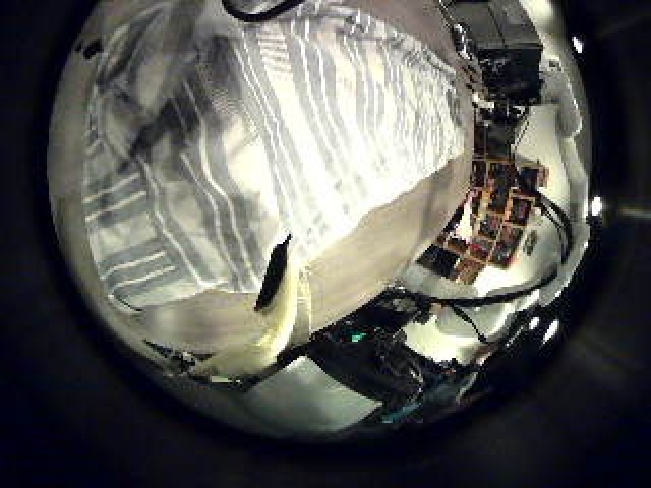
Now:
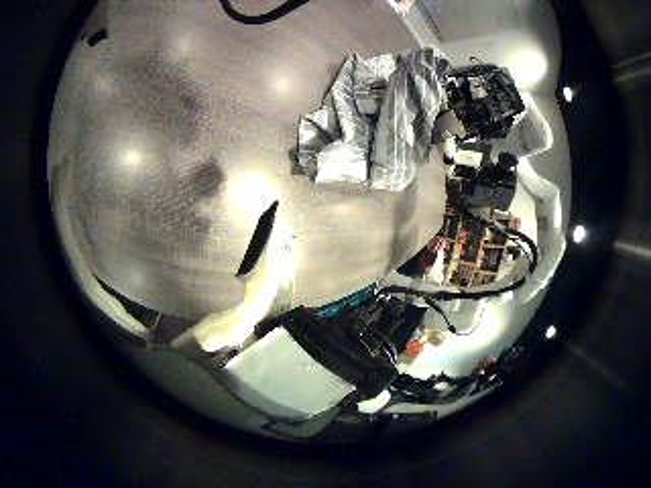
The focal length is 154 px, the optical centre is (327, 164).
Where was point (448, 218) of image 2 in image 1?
[474, 164]
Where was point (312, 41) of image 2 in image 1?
out of view
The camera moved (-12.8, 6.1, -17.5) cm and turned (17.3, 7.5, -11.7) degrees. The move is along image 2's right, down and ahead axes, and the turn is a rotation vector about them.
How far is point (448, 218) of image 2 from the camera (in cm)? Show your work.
In image 1: (474, 164)
Lens distortion: too large to triangulate
Estimated depth ≈ 186.6 cm
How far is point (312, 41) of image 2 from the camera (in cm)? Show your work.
In image 1: out of view, so can't triangulate
Estimated depth ≈ 23.3 cm
